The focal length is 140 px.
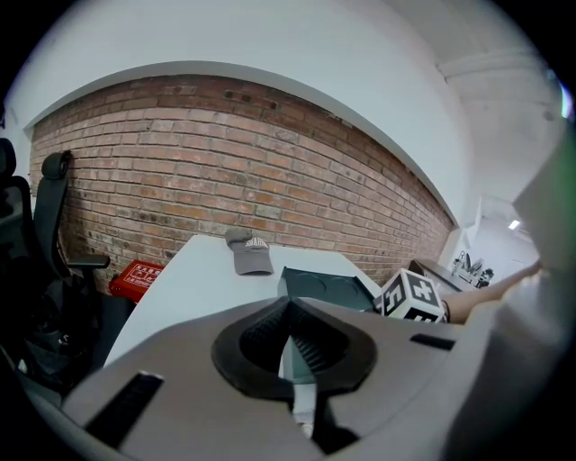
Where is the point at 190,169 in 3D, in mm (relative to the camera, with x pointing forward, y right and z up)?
(464, -405, 252)

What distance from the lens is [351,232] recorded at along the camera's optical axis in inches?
31.00

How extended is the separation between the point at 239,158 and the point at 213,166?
0.112 meters

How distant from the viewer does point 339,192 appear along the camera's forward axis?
67.4 cm

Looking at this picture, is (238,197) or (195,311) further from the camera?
(238,197)

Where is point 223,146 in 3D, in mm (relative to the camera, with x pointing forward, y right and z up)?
(471, -262, 343)

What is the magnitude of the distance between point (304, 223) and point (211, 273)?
47.4cm

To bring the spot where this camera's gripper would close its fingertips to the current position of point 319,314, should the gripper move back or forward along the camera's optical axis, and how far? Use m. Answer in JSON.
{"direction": "back", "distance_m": 0.032}

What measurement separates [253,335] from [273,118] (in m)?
0.678

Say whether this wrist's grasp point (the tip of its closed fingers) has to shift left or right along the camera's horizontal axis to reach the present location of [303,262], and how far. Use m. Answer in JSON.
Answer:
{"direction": "right", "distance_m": 0.061}

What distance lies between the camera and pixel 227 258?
0.459m

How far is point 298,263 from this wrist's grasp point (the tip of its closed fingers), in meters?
0.465

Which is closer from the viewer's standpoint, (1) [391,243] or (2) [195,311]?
(2) [195,311]

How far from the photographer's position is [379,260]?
974 millimetres

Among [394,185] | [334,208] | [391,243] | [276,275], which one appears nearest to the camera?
[276,275]

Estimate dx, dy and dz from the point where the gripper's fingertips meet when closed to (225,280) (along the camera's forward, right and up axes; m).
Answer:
(0.249, -0.189, -0.091)

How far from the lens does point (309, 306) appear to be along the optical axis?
0.092 m

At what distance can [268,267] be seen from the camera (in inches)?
16.27

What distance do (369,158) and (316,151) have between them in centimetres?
34.2

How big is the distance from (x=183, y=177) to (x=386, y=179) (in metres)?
1.107

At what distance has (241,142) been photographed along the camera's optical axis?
0.485 metres

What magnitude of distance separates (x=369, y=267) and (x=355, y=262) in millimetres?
203

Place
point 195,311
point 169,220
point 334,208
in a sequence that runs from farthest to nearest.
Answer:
1. point 334,208
2. point 169,220
3. point 195,311

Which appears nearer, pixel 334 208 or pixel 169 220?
pixel 169 220

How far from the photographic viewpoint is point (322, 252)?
2.450 ft

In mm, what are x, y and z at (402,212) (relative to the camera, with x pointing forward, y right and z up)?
(878, 900, 138)

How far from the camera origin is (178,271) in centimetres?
32.3
